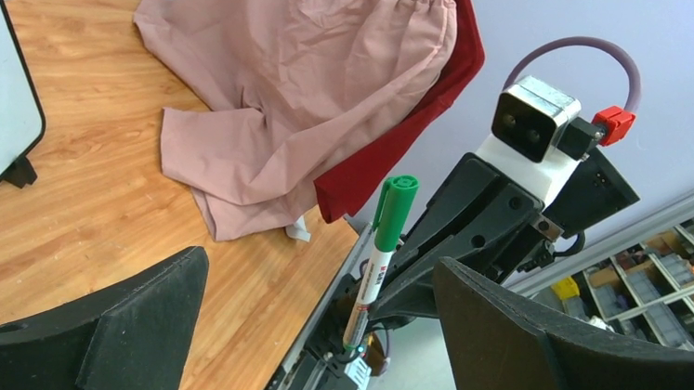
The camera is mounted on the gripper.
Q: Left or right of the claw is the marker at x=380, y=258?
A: Right
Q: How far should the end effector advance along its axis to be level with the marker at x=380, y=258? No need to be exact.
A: Approx. 1 in
